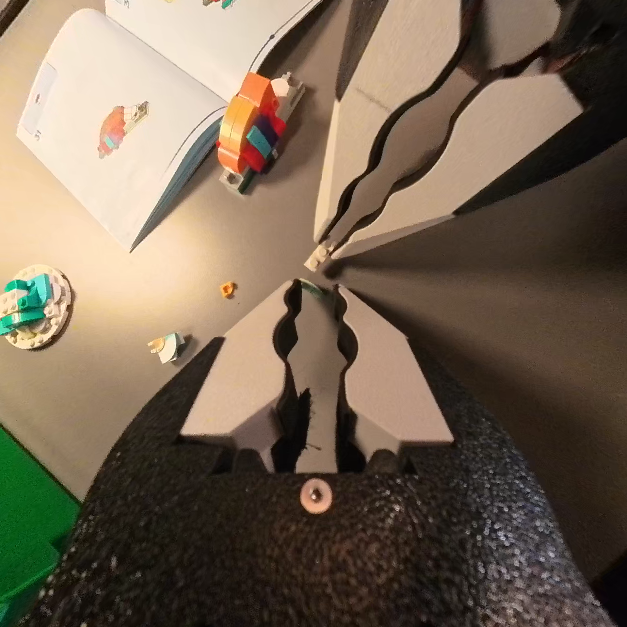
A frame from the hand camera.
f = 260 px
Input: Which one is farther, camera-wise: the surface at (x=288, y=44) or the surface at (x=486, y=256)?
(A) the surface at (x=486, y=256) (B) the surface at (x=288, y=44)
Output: (B)
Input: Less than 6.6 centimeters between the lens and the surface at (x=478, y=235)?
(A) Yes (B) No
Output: (B)
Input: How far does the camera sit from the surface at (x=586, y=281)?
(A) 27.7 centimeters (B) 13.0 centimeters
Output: (B)
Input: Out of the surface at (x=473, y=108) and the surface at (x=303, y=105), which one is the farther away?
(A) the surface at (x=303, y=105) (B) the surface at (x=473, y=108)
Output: (A)
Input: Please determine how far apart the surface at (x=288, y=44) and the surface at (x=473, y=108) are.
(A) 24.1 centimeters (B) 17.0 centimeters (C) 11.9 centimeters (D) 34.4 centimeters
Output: (B)
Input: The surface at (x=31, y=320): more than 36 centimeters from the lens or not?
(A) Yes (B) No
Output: (B)
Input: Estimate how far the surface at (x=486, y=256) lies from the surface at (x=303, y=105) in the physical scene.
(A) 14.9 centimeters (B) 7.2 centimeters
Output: (A)
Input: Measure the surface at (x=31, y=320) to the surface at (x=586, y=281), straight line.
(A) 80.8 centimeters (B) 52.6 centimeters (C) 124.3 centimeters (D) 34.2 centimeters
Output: (D)
